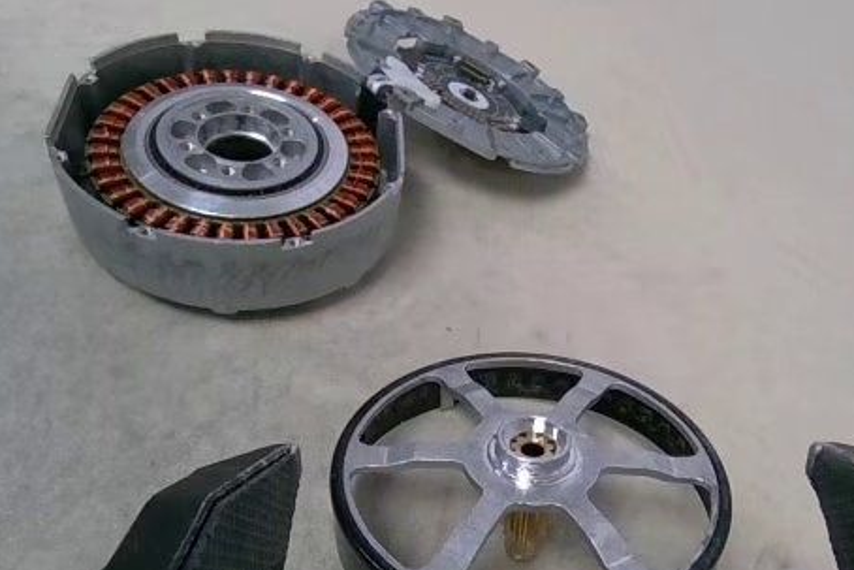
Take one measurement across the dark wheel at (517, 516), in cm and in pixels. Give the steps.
Real span ≈ 7.9 cm
Endpoints: (337, 516), (728, 516)
Span in the image = 728 - 337 = 391 px
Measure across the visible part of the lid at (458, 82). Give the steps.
Real span ≈ 9.2 cm
Endpoints: (350, 19), (585, 157)
Span in the image = sqrt((585 - 350)^2 + (157 - 19)^2) = 273 px
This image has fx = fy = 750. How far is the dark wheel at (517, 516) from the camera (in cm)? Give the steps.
Depth = focal length * real span / span in the image = 750 * 7.9 / 391 = 15.2 cm
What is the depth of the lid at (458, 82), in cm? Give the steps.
Depth = focal length * real span / span in the image = 750 * 9.2 / 273 = 25.3 cm
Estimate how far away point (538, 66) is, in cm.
29.8
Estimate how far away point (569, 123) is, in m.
0.260
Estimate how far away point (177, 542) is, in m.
0.070
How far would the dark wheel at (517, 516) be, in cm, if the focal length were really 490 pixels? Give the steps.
Depth = focal length * real span / span in the image = 490 * 7.9 / 391 = 9.9 cm
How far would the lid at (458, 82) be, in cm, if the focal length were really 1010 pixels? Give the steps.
Depth = focal length * real span / span in the image = 1010 * 9.2 / 273 = 34.0 cm
